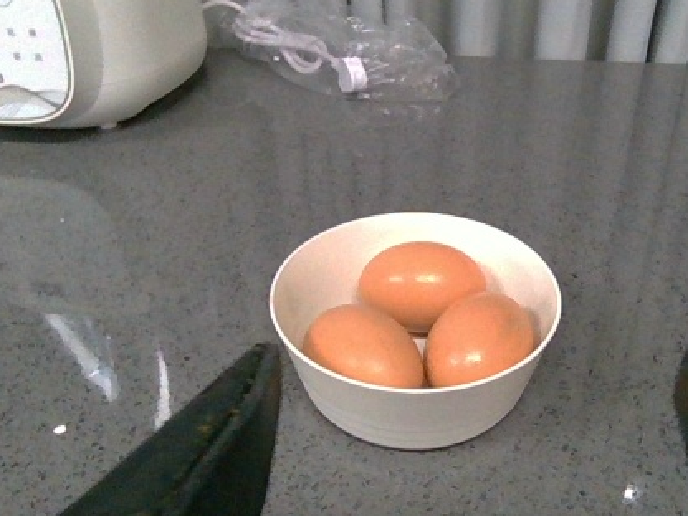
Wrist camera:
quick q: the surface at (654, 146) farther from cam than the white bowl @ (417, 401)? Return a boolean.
True
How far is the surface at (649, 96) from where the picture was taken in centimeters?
57.3
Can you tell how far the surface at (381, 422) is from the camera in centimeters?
24.6
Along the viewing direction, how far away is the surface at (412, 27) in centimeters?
59.4
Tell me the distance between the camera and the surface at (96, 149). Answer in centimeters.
50.8
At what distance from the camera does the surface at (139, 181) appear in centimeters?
46.3
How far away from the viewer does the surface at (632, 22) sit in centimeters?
65.4
